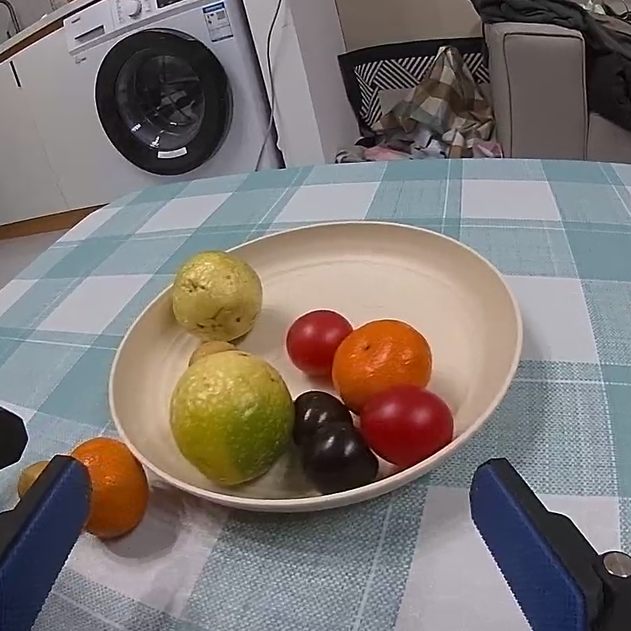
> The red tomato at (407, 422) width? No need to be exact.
29 millimeters
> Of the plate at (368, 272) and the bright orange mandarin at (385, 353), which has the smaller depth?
The bright orange mandarin
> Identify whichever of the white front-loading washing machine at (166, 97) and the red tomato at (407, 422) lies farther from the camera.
The white front-loading washing machine
